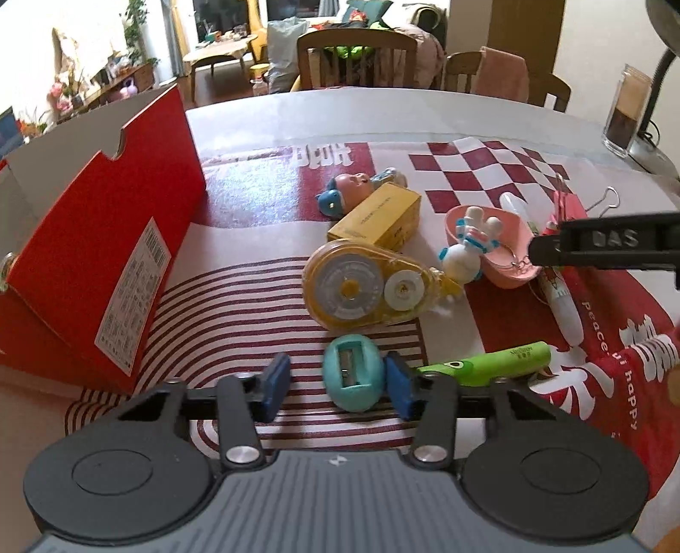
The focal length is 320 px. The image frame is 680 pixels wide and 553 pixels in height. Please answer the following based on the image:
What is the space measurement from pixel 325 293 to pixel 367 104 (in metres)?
0.35

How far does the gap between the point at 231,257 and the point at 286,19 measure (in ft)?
7.92

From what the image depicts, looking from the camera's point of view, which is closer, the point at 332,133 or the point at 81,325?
the point at 81,325

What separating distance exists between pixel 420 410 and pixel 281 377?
55 millimetres

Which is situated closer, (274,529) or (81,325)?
(274,529)

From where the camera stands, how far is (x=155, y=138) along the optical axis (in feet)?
0.58

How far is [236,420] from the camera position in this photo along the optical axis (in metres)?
0.07

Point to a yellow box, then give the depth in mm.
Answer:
(378,217), 195 mm

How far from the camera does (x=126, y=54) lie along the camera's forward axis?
244.4 cm

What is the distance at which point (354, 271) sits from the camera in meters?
0.16

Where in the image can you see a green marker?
[491, 367]

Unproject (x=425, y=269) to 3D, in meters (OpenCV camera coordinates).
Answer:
(0.047, -0.004, 0.174)

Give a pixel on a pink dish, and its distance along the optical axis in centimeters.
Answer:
(508,247), 21.3 centimeters

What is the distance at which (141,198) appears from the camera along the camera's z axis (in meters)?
0.17

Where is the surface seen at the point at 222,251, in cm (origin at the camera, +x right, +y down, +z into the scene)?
(-8.6, -1.8, 22.3)

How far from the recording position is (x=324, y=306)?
6.47 inches

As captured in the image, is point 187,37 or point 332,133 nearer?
point 332,133

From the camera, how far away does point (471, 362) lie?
14.9 cm

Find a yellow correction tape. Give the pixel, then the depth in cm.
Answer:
[367, 290], 16.7 cm

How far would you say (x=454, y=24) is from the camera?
1.40 m

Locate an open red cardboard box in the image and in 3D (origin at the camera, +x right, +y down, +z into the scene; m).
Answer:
(106, 238), at (-0.123, -0.021, 0.136)

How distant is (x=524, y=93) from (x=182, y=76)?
174.87 inches

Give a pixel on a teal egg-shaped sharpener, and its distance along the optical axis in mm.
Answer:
(352, 373), 140 mm
